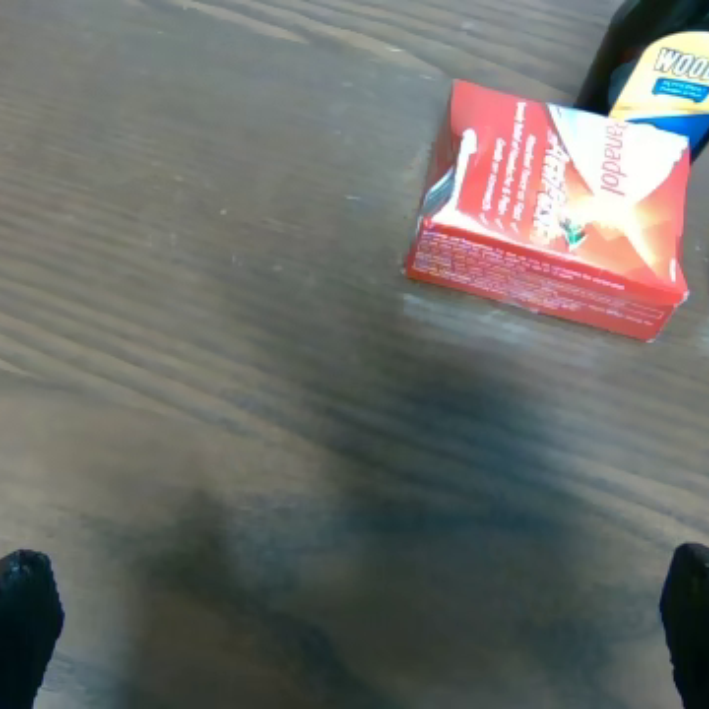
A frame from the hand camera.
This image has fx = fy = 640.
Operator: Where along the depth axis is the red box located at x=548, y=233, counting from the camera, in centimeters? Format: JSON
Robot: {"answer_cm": 19.8}
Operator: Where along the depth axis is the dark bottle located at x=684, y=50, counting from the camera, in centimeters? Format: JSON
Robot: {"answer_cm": 20.2}
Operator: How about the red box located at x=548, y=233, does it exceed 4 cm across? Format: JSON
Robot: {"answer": true}
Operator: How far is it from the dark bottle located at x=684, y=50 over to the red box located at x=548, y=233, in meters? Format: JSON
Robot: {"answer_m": 0.075}
